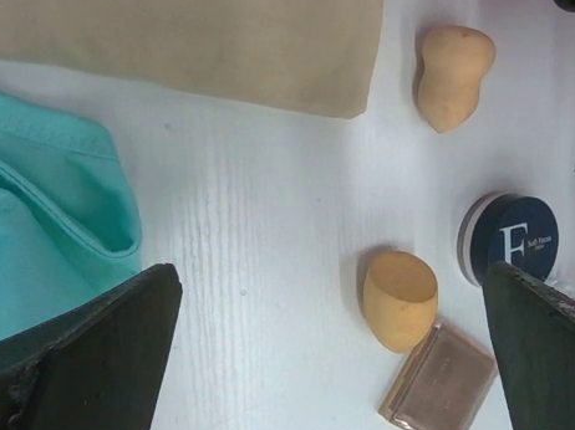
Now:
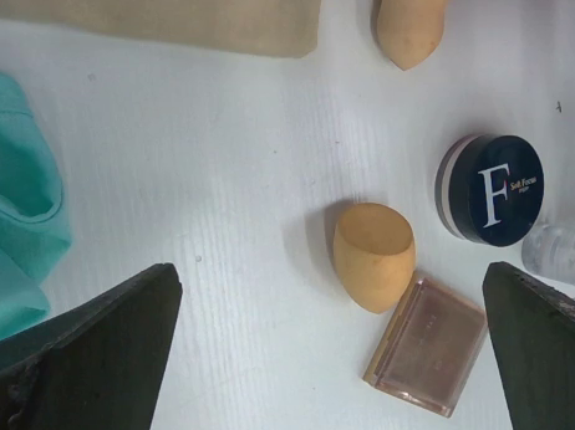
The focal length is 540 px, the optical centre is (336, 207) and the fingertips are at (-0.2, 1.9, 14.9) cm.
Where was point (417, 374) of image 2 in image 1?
[428, 411]
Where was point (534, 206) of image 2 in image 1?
[548, 263]
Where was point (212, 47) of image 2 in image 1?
[274, 106]
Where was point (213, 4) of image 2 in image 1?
[279, 69]
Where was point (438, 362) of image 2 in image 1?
[448, 401]
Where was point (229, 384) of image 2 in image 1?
[259, 409]
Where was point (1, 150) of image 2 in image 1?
[92, 191]
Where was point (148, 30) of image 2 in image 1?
[221, 89]
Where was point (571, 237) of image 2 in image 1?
out of view
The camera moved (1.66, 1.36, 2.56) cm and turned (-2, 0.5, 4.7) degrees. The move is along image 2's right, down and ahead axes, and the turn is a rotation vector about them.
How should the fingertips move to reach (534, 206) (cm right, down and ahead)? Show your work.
Match in image 1: (548, 263)
Lens distortion: small
With the camera's turn undone = (548, 263) rotated by (2, -0.5, -4.7) degrees = (545, 227)
Parallax in y = 227 - 206 = 21 px
Pixels from centre = 227 - 207 = 20 px
Depth = (focal length · move down - pixels from centre · move ahead) / parallax = (540 · 1.36 - 20 · 2.56) / 21 = (734.4 - 51.2) / 21 = 683.2 / 21 = 32.5 cm
Right of the camera = (x - centre x) · depth / focal length = (534 - 336) · 32.5 / 540 = 11.9 cm
Down from the camera = (y - centre y) · depth / focal length = (206 - 207) · 32.5 / 540 = -0.1 cm
Offset = (right, down, depth) - fingertips = (11.9, -0.1, 32.5) - (-0.2, 1.9, 14.9) = (12.1, -2.0, 17.6) cm
Between the fingers? no
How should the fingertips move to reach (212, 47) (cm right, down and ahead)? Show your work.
Match in image 1: (274, 106)
Lens distortion: small
With the camera's turn undone = (274, 106) rotated by (2, -0.5, -4.7) degrees = (260, 92)
Parallax in x = 260 - 212 = 48 px
Pixels from centre = 260 - 336 = -76 px
Depth = (focal length · move right - pixels from centre · move ahead) / parallax = (540 · 1.66 - (-76) · 2.56) / 48 = (896.4 - (-194.56)) / 48 = 1090.96 / 48 = 22.7 cm
Right of the camera = (x - centre x) · depth / focal length = (212 - 336) · 22.7 / 540 = -5.2 cm
Down from the camera = (y - centre y) · depth / focal length = (47 - 207) · 22.7 / 540 = -6.7 cm
Offset = (right, down, depth) - fingertips = (-5.2, -6.7, 22.7) - (-0.2, 1.9, 14.9) = (-5.0, -8.6, 7.8) cm
Between the fingers? no
